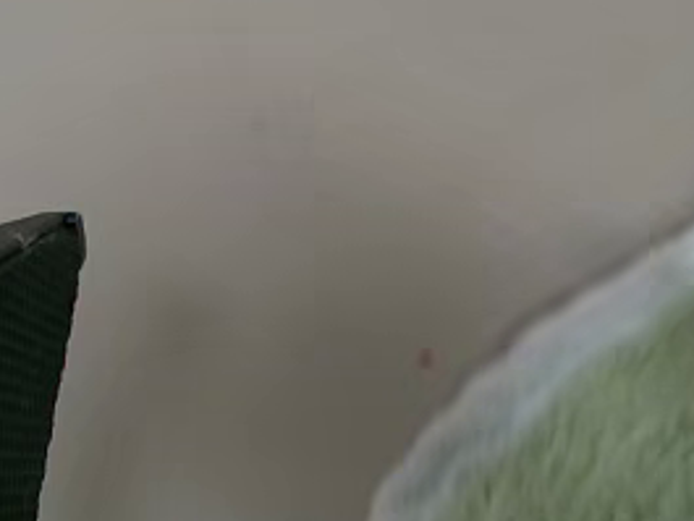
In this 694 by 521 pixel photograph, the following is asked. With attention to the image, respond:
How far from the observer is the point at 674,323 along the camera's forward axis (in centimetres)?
13.3

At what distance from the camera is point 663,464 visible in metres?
0.12

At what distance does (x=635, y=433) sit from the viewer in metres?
0.12

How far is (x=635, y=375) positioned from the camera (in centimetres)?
12.6

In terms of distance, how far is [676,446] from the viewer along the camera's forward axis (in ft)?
0.39

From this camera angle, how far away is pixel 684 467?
116mm

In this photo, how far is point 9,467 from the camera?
8.3 centimetres
